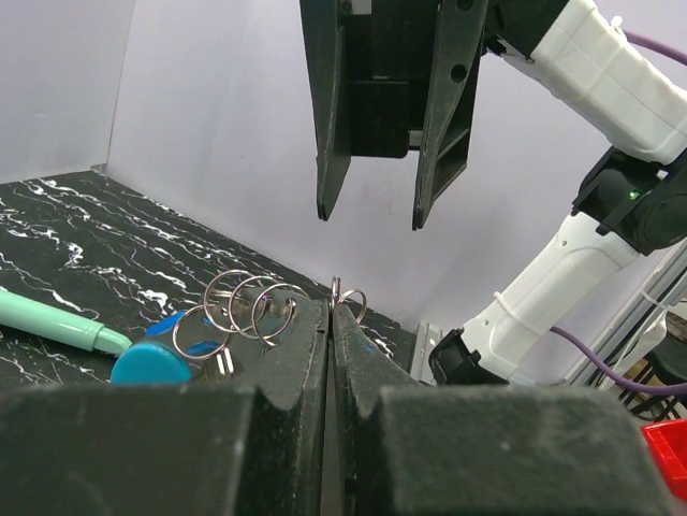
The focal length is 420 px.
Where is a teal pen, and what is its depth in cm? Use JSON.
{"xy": [25, 314], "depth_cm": 43.8}
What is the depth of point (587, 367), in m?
0.745
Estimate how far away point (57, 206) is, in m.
0.691
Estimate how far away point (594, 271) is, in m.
0.423
